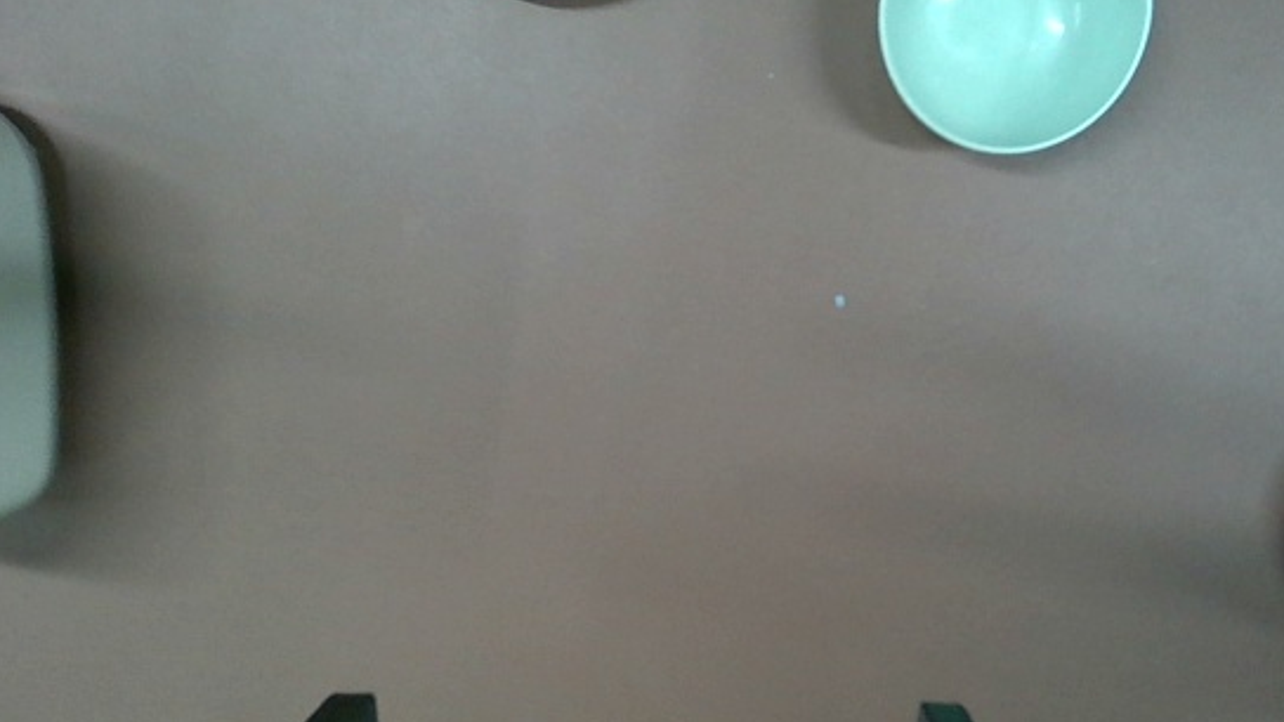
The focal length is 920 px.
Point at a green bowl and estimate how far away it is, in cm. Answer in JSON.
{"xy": [1016, 8], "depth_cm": 48.8}
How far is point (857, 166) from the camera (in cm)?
52.2
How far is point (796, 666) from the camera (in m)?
0.596
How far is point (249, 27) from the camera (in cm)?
51.2
